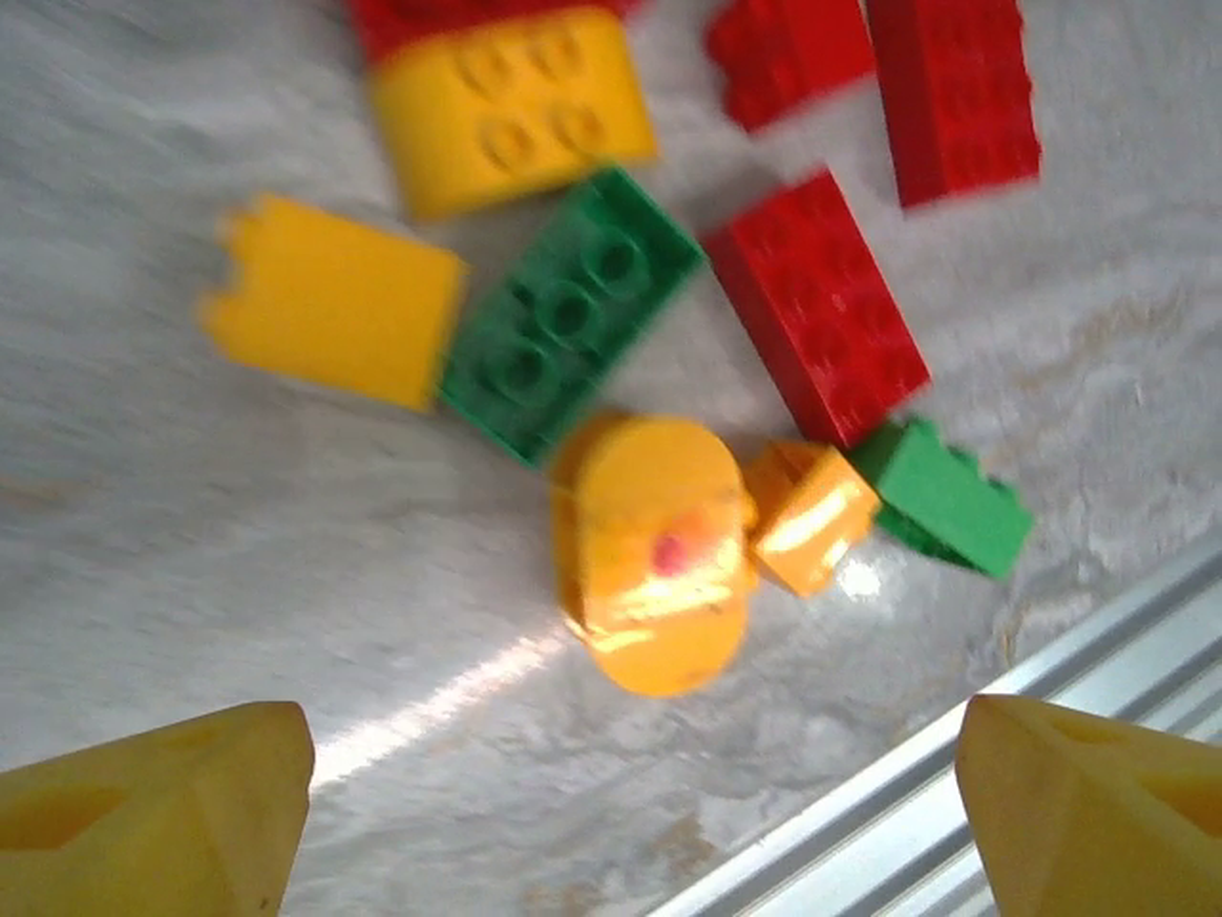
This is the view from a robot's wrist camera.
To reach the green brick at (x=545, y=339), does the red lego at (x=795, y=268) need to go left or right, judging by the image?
Left
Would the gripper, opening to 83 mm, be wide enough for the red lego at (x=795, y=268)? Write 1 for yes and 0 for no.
1
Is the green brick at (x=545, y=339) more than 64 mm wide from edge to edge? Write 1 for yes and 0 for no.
0
